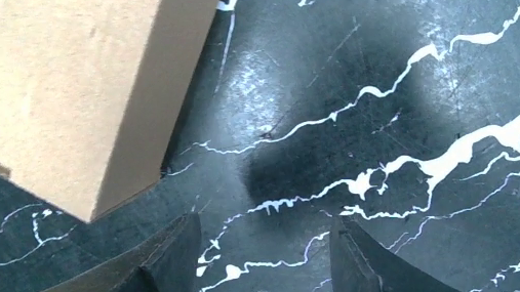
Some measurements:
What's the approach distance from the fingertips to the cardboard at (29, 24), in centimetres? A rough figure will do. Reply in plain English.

3 centimetres ahead.

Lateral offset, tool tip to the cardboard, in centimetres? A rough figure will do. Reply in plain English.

Close to 7 centimetres to the left.

